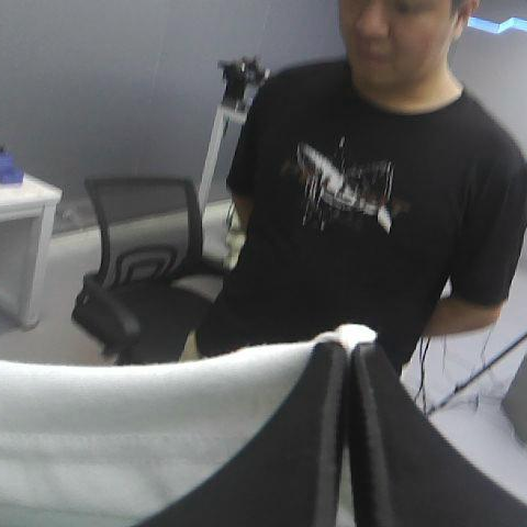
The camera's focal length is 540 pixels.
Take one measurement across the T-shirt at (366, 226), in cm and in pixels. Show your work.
True span ≈ 39.9 cm
Endpoints: (254, 204), (517, 256)
Apparent span = √((517 − 254)² + (256 − 204)²) = 268 px
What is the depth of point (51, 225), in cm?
215.4
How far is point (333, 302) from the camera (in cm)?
79.7
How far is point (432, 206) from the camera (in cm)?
71.8
